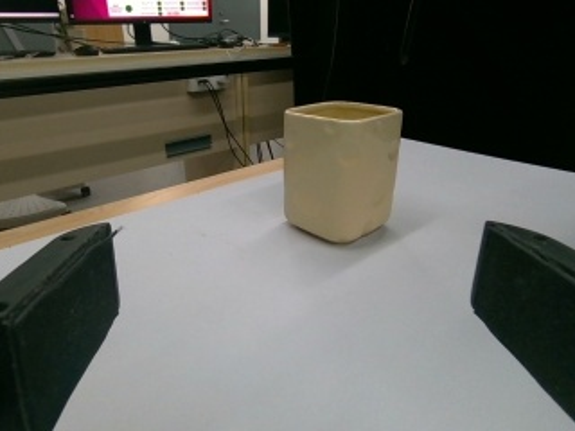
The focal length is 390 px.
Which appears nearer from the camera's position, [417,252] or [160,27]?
[417,252]

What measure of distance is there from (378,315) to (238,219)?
0.601ft

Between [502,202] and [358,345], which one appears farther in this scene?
[502,202]

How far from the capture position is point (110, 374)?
0.212m

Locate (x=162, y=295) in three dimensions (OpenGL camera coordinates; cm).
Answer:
(-9.2, -5.9, -28.0)

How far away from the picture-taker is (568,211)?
1.375 feet

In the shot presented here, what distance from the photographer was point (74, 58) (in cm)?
119.6

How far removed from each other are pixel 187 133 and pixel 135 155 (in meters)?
0.228

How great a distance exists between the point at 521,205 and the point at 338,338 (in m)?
0.298

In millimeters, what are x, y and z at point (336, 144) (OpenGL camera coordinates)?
(37, 55, -307)

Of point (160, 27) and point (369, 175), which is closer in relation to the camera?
point (369, 175)

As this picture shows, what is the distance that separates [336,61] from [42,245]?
124.1 cm

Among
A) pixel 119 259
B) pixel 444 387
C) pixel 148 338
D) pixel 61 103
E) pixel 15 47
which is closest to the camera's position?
pixel 444 387

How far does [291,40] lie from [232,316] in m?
1.411

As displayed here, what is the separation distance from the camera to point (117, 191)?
206.8 cm

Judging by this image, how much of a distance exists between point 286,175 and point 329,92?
1175 mm

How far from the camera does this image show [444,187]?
1.575 ft

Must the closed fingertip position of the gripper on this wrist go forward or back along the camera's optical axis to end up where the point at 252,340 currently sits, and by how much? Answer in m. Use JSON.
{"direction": "forward", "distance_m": 0.126}

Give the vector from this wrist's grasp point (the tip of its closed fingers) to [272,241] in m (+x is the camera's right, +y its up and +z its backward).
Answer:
(-0.014, -0.016, -0.244)

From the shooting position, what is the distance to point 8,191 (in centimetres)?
121.1

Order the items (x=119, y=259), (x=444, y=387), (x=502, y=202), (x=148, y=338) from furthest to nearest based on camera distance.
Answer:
1. (x=502, y=202)
2. (x=119, y=259)
3. (x=148, y=338)
4. (x=444, y=387)

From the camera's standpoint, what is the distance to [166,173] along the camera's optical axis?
2266mm

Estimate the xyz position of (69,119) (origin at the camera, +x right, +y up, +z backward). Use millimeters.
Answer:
(-739, 326, -1253)

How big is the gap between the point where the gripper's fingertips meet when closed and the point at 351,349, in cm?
14.6

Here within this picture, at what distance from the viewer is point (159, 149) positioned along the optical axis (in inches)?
59.34

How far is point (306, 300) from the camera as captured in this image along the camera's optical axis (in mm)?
277

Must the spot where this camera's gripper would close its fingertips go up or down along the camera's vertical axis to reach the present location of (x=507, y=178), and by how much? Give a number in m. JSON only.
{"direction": "up", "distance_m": 0.053}
